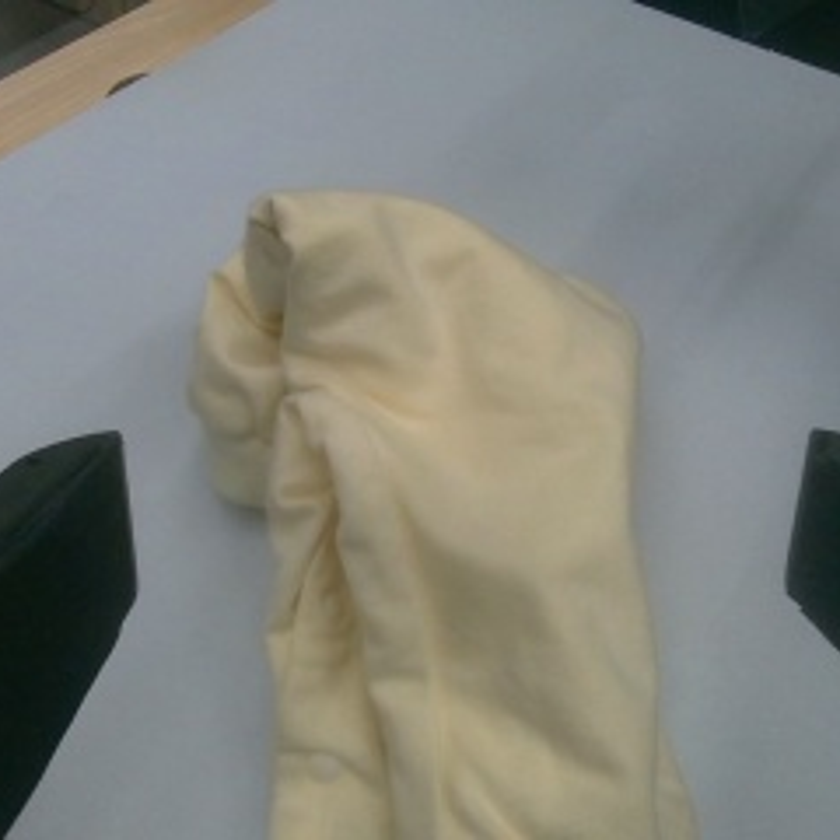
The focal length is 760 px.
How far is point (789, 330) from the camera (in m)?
0.33
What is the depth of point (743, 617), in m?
0.25
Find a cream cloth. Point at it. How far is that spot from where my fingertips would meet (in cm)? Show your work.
Where the fingertips would meet: at (450, 463), depth ≈ 11.2 cm
Cream cloth: at (414, 372), depth ≈ 22.1 cm
Ahead = object depth - fingertip depth = 22.1 - 11.2 = 10.9 cm
Right of the fingertips ≈ 0.0 cm
Down from the fingertips ≈ -2.0 cm
Total distance = sqrt(ahead^2 + right^2 + down^2) = sqrt(10.9^2 + 0.0^2 + (-2.0)^2) = 11.1 cm
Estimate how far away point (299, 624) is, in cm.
21.3
